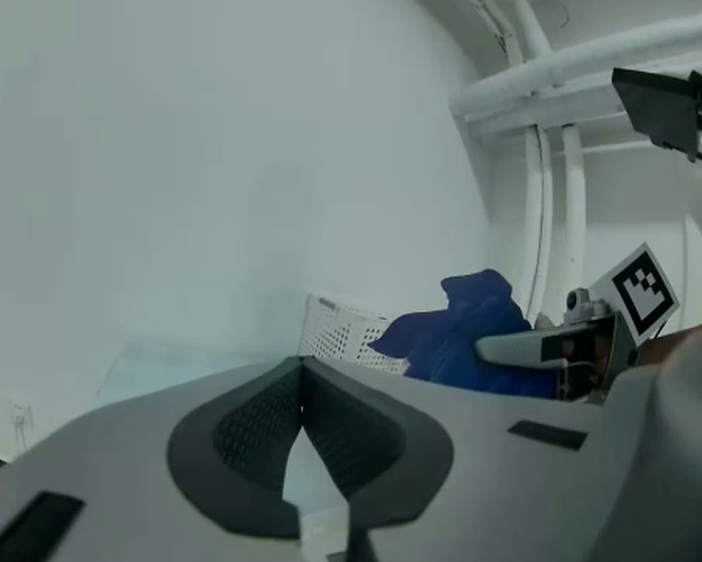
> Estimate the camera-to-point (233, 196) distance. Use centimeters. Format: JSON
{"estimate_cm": 50.3}
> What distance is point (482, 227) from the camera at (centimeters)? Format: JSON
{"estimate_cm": 126.6}
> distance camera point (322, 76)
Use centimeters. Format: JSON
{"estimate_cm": 57.3}
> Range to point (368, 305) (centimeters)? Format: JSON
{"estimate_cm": 84.4}
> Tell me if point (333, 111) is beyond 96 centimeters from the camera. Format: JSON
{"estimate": false}
